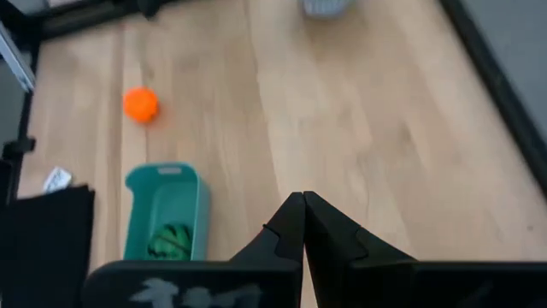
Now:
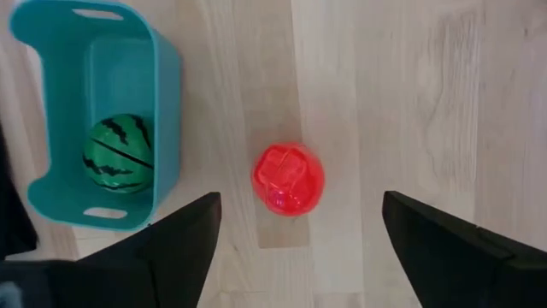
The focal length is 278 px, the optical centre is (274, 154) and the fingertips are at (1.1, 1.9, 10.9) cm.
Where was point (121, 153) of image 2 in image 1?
[173, 243]
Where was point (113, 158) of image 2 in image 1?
[167, 246]
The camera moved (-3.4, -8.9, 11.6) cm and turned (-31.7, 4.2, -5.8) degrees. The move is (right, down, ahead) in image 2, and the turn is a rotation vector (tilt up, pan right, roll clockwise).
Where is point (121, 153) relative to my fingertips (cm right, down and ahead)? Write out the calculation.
Same point in image 1: (173, 243)
Lens distortion: small
Corrected for the turn = (173, 243) rotated by (31.7, -4.2, 5.8) degrees = (149, 73)
Parallax in y = 73 - 153 = -80 px
Pixels from centre = 73 - 154 = -81 px
Depth = (focal length * move down - pixels from centre * move ahead) / parallax = (278 * (-8.9) - (-81) * 11.6) / (-80) = (-2474.2 - (-939.6)) / (-80) = -1534.6 / (-80) = 19.2 cm
Right of the camera = (x - centre x) * depth / focal length = (121 - 274) * 19.2 / 278 = -10.6 cm
Down from the camera = (y - centre y) * depth / focal length = (153 - 154) * 19.2 / 278 = -0.1 cm
From the fingertips = (right, down, depth) - fingertips = (-10.6, -0.1, 19.2) - (1.1, 1.9, 10.9) = (-11.7, -2.0, 8.3) cm
Is that point where the fingertips would close? no
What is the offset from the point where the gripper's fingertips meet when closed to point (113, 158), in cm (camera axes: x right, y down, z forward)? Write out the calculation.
Same point in image 1: (167, 246)
Lens distortion: small
Corrected for the turn = (167, 246) rotated by (31.7, -4.2, 5.8) degrees = (143, 76)
Parallax in y = 76 - 158 = -82 px
Pixels from centre = 76 - 154 = -78 px
Depth = (focal length * move down - pixels from centre * move ahead) / parallax = (278 * (-8.9) - (-78) * 11.6) / (-82) = (-2474.2 - (-904.8)) / (-82) = -1569.4 / (-82) = 19.1 cm
Right of the camera = (x - centre x) * depth / focal length = (113 - 274) * 19.1 / 278 = -11.1 cm
Down from the camera = (y - centre y) * depth / focal length = (158 - 154) * 19.1 / 278 = 0.3 cm
From the fingertips = (right, down, depth) - fingertips = (-11.1, 0.3, 19.1) - (1.1, 1.9, 10.9) = (-12.2, -1.6, 8.2) cm
Is that point where the fingertips would close? no
